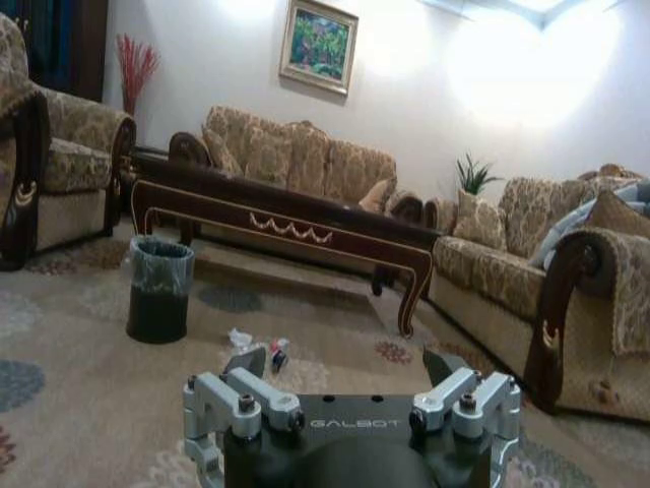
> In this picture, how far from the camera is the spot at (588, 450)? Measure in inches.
roughly 50.7 in
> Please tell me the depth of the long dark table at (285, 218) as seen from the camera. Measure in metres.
roughly 1.760 m
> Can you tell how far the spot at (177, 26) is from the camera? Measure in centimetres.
roughly 338.1 cm
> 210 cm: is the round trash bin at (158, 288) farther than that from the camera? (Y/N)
N
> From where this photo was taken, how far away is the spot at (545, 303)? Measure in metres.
roughly 1.532 m
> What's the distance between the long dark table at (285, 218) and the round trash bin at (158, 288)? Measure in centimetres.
roughly 72.0 cm
